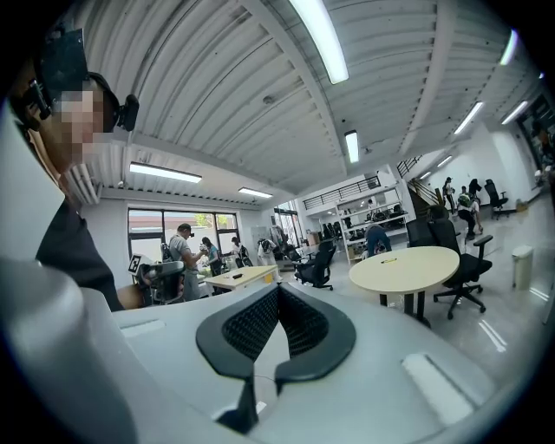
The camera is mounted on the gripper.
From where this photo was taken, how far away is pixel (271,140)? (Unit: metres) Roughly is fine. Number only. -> 2.14
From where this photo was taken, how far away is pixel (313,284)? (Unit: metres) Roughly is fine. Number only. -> 2.13
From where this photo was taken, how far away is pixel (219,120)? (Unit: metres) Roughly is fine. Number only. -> 1.45
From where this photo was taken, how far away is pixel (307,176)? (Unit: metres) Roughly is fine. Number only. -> 3.93
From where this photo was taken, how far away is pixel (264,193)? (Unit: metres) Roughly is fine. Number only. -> 3.64
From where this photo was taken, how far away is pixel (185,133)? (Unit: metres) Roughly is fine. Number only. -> 1.43
